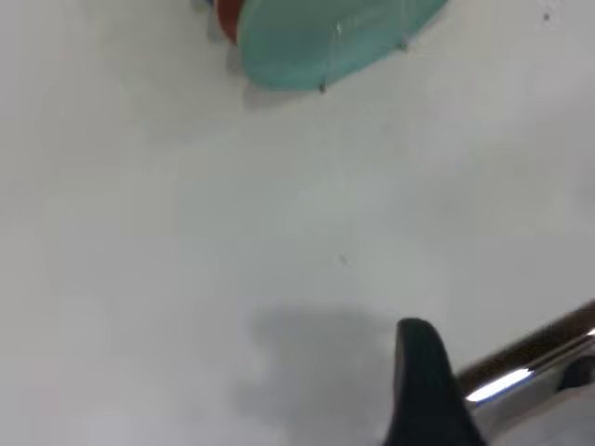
Camera-to-spot at (462,90) range?
52.3 cm
Where along the depth axis is the spot at (57,316), counting from the camera?
52.6 cm
If I drew a straight line from the spot at (462,90) to the spot at (57,316), how long would it be?
42.4 cm
Tell me the distance from the camera to the spot at (576,80).
51.8 cm
